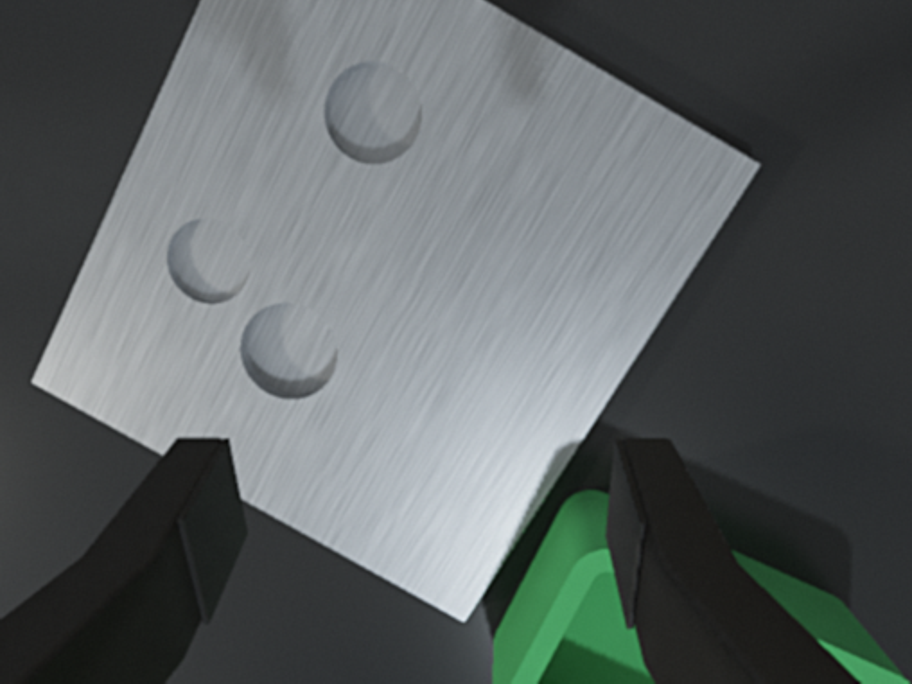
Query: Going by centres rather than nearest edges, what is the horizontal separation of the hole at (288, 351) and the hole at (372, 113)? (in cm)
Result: 8.5
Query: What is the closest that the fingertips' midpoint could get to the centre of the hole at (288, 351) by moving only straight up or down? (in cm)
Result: 6.1
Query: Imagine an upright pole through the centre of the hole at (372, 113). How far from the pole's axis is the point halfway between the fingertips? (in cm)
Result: 8.1
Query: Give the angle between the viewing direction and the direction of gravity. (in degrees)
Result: 12
